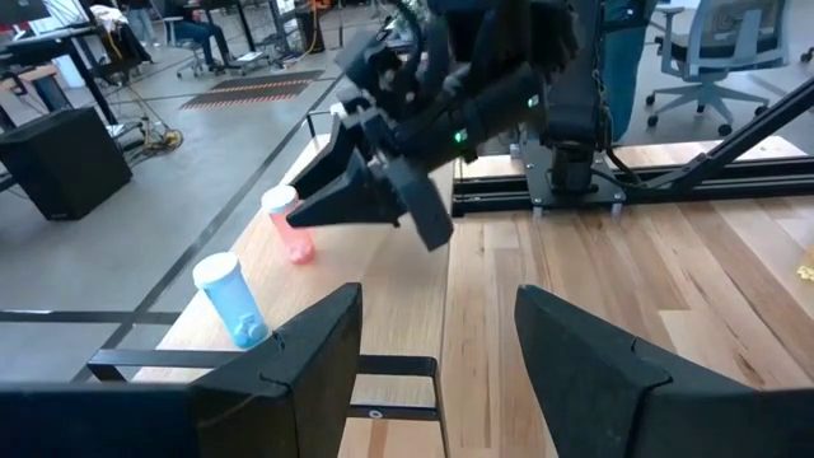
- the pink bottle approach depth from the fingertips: 201 mm
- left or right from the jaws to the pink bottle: Left
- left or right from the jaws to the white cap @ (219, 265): Left
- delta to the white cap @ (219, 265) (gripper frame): Left by 125 mm, down by 47 mm and forward by 128 mm
